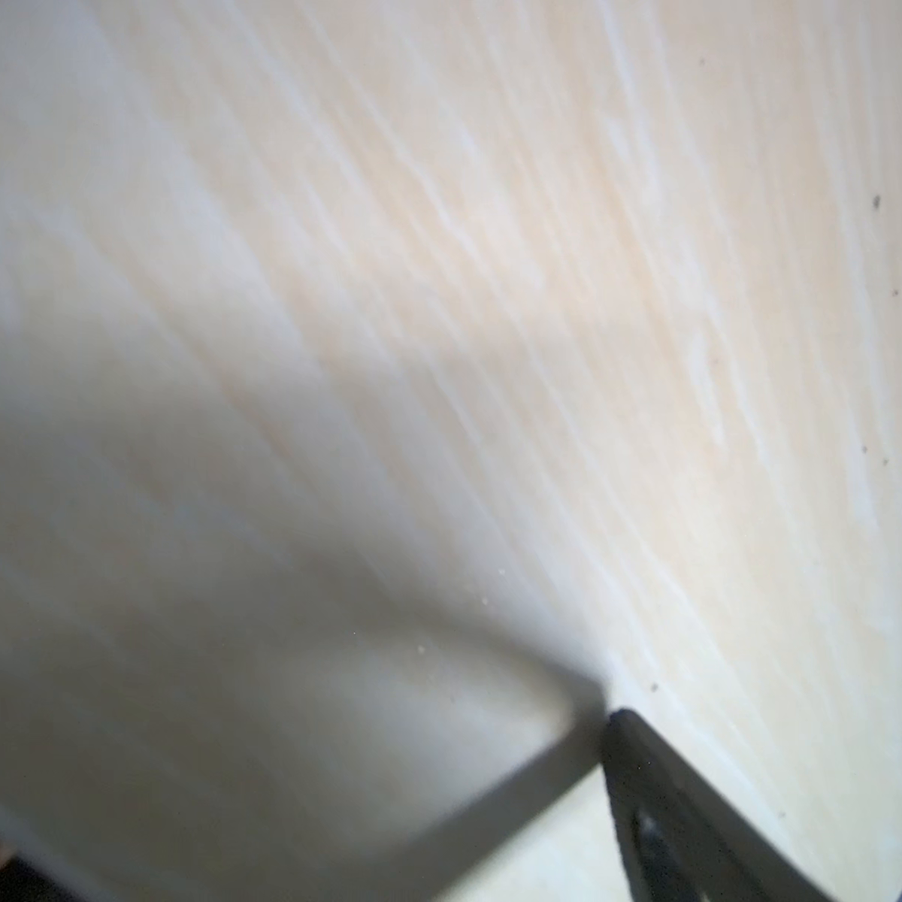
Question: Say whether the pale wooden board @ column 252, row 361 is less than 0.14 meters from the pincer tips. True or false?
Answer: True.

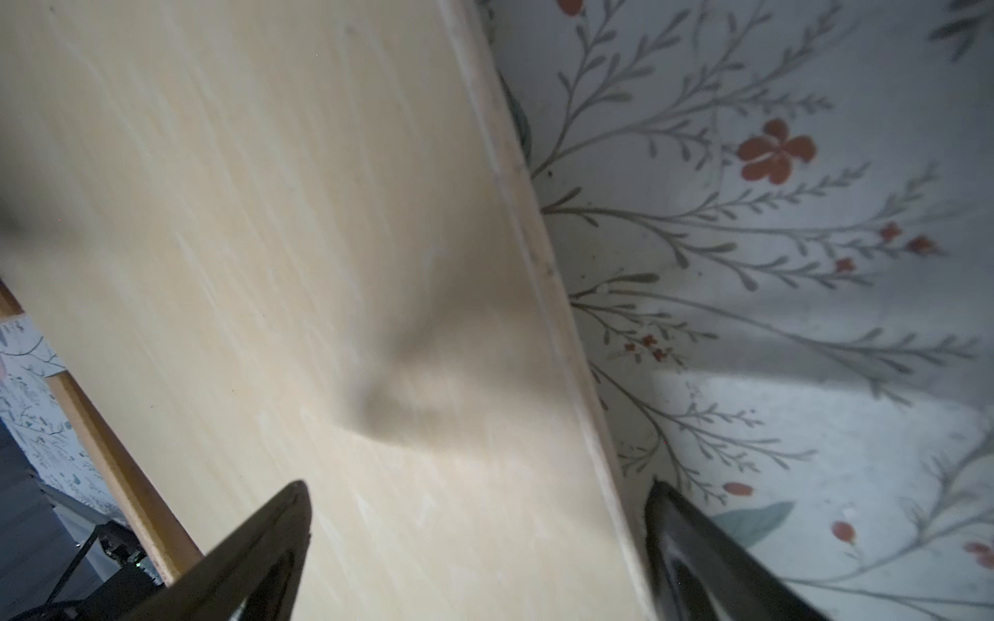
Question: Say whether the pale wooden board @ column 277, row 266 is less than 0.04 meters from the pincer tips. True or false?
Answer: False.

